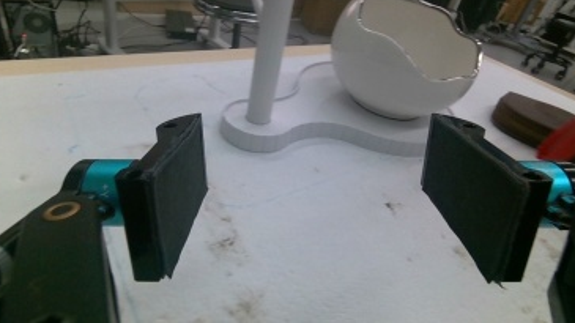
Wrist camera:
Do you know how wide the white bowl is? Give it in cm.
12.2 cm
What's the distance to the white bowl from the camera position? Give it in cm.
26.5 cm
